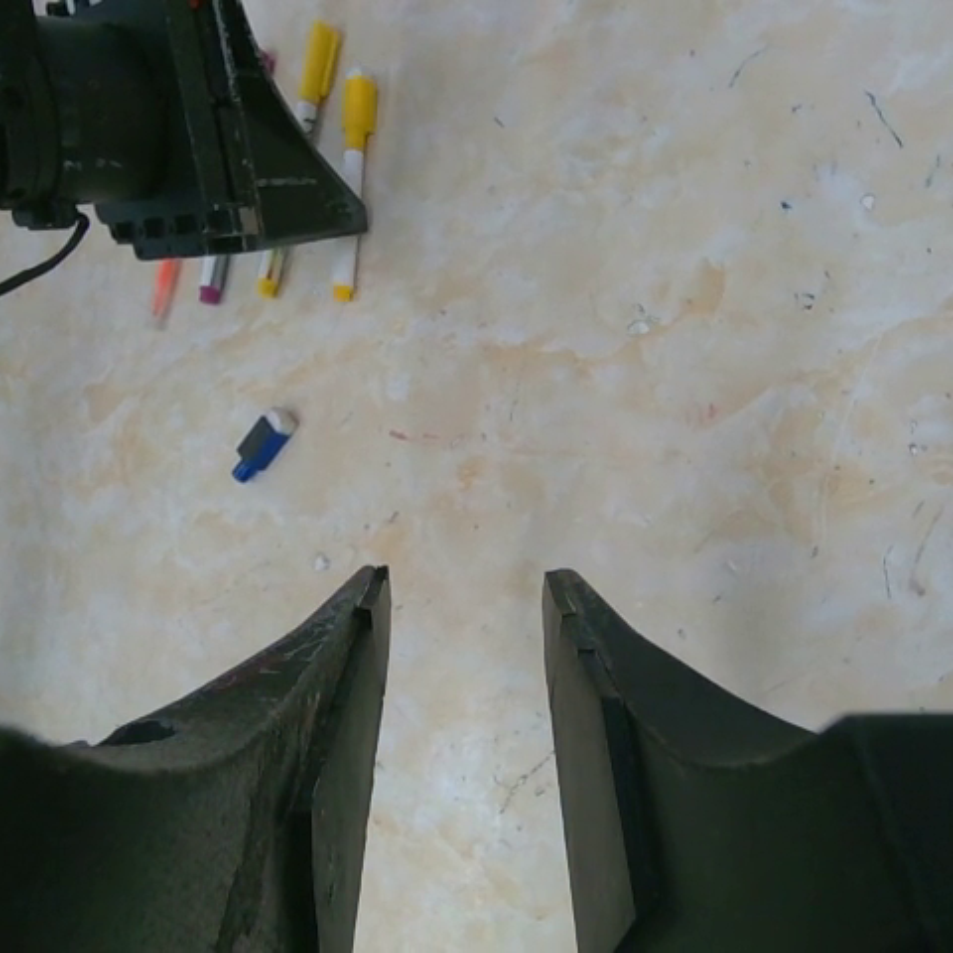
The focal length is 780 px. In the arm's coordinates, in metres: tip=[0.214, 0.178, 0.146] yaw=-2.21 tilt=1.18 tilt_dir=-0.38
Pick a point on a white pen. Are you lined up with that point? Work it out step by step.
White pen: at (358, 94)
Spot straight below the gripper: (683, 622)
Offset right in the image ≈ -0.132 m
Offset up in the image ≈ 0.246 m
Image right, in the arm's axes = (cos(yaw), sin(yaw)) = (cos(-2.21), sin(-2.21)) = (-0.597, -0.803)
Image up, in the arm's axes = (-sin(yaw), cos(yaw)) = (0.803, -0.597)
Move = offset right × image right + offset up × image up = -0.132 × (-0.597, -0.803) + 0.246 × (0.803, -0.597) = (0.276, -0.041) m
Target = tip + move = (0.214, 0.178) + (0.276, -0.041) = (0.490, 0.137) m
Distance to move = √(0.276² + (-0.041)²) = 0.279 m
Lined up (within 0.02 m)? 0.279 ≥ 0.02, so no
